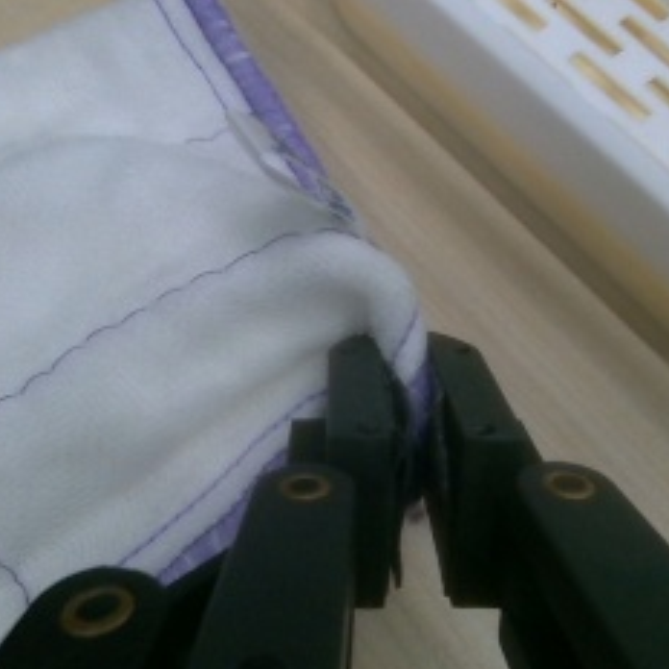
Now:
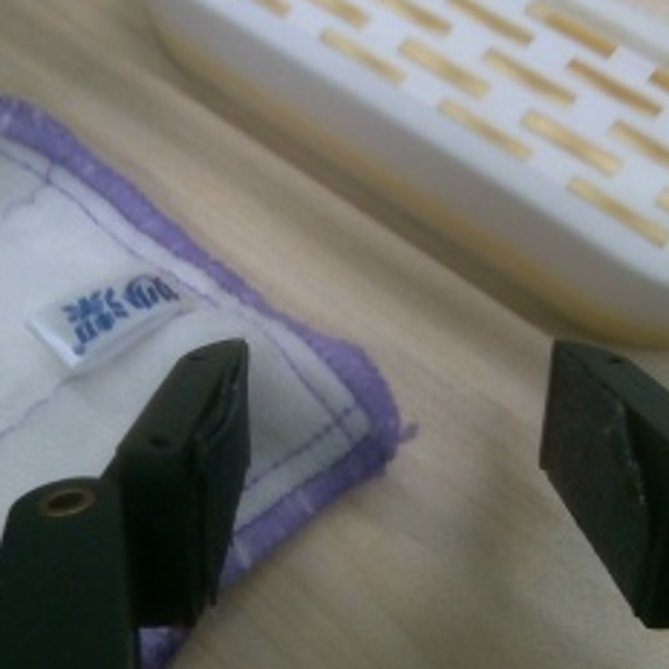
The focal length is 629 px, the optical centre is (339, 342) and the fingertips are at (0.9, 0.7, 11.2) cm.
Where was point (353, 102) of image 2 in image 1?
[528, 97]
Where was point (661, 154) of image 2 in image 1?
out of view
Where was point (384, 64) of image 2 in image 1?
[555, 69]
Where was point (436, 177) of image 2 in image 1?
[593, 184]
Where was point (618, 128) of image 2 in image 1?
out of view
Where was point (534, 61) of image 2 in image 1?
out of view
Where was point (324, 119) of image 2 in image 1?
[491, 107]
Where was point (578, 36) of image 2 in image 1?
out of view
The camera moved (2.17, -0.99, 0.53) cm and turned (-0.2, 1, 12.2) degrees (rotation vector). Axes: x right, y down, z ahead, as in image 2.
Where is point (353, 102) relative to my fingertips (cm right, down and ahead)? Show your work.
Match in image 1: (528, 97)
Lens distortion: small
Corrected for the turn = (528, 97) rotated by (0.2, -1, -12.2) degrees = (460, 62)
Shift in x = 460 - 353 = 107 px
Pixels from centre = 460 - 339 = 121 px
Depth = (focal length × move right - pixels from centre × move ahead) / shift = (629 × 2.17 - 121 × 0.53) / 107 = (1364.93 - 64.13) / 107 = 1300.8 / 107 = 12.2 cm
Right of the camera = (x - centre x) × depth / focal length = (353 - 339) × 12.2 / 629 = 0.3 cm
Down from the camera = (y - centre y) × depth / focal length = (102 - 342) × 12.2 / 629 = -4.7 cm
From the fingertips = (right, down, depth) - fingertips = (0.3, -4.7, 12.2) - (0.9, 0.7, 11.2) = (-0.6, -5.4, 1.0) cm
Between the fingers? no
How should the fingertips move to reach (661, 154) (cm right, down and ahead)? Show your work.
Match in image 1: out of view, so can't triangulate
Depth by eye ≈ 12.8 cm
Right of the camera = (x - centre x) × depth / focal length = (661 - 339) × 12.8 / 629 = 6.6 cm
Down from the camera = (y - centre y) × depth / focal length = (154 - 342) × 12.8 / 629 = -3.8 cm
From the fingertips = (right, down, depth) - fingertips = (6.6, -3.8, 12.8) - (0.9, 0.7, 11.2) = (5.7, -4.5, 1.6) cm
Between the fingers? no
